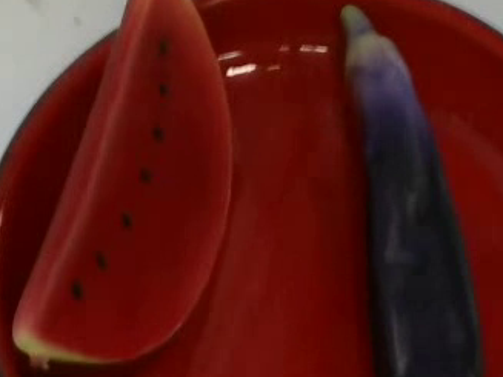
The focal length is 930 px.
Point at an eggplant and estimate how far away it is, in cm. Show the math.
Pixel: (423, 308)
Edges: (370, 250), (462, 241)
Size in pixels = √((462 - 370)² + (250 - 241)²) = 92 px
True size ≈ 3.5 cm
Distance = focal length · true size / size in pixels = 930 · 3.5 / 92 = 35.4 cm
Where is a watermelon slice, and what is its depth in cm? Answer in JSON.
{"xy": [129, 246], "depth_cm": 32.5}
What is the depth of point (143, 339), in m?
0.332
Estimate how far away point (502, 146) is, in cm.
39.5
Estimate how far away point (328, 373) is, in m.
0.367
